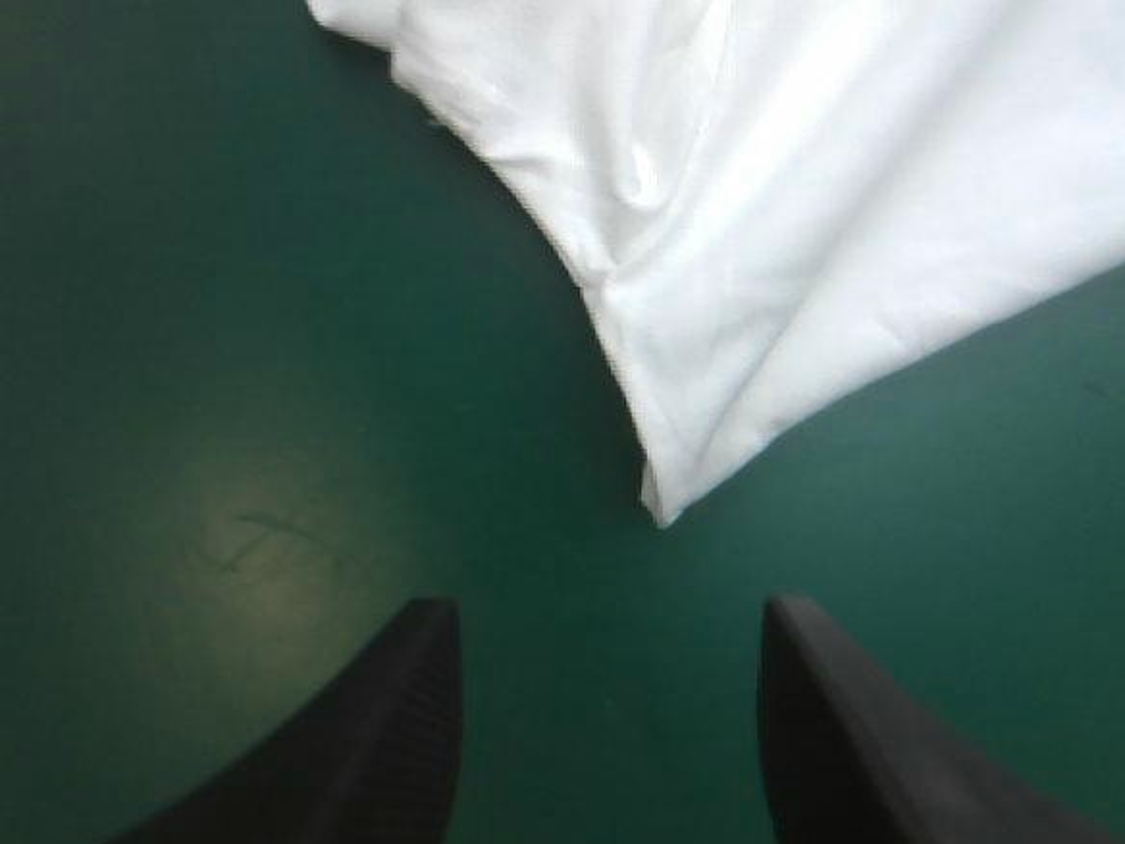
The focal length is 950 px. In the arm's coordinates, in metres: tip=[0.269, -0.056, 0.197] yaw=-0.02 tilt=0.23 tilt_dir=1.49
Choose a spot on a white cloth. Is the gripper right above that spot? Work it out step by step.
White cloth: at (790, 193)
Where the gripper would land: (607, 476)
Gap right in the picture ≈ 0.042 m
Gap up in the picture ≈ 0.066 m
Picture right, in the arm's axes = (cos(yaw), sin(yaw)) = (cos(-0.02), sin(-0.02)) = (1.000, -0.020)
Picture up, in the arm's axes = (-sin(yaw), cos(yaw)) = (0.020, 1.000)
Move = gap right * picture right + gap up * picture up = 0.042 * (1.000, -0.020) + 0.066 * (0.020, 1.000) = (0.043, 0.065) m
New position = tip + move = (0.269, -0.056) + (0.043, 0.065) = (0.312, 0.009) m
Length of the move = sqrt(0.043^2 + 0.065^2) = 0.078 m
Lined up (within 0.02 m)? 0.078 >= 0.02, so no
